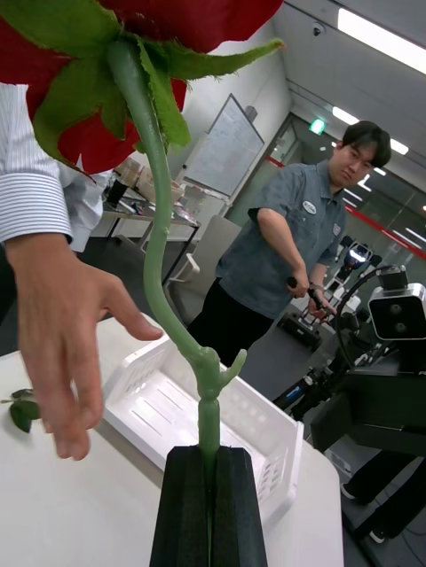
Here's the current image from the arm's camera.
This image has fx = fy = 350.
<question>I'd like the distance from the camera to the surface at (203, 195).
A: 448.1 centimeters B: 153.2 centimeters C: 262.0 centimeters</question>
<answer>A</answer>
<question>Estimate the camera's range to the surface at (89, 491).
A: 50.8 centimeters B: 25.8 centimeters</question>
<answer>A</answer>
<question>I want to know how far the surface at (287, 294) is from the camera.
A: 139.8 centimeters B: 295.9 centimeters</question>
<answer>A</answer>
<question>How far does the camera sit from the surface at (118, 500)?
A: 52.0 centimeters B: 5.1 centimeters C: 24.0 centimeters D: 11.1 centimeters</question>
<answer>A</answer>
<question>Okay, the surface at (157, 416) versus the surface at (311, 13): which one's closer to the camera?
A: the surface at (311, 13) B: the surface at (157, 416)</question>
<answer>B</answer>
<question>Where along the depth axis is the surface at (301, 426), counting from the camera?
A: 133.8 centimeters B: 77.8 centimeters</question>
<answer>B</answer>
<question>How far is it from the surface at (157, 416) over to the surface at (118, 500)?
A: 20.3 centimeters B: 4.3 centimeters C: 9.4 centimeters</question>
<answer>A</answer>
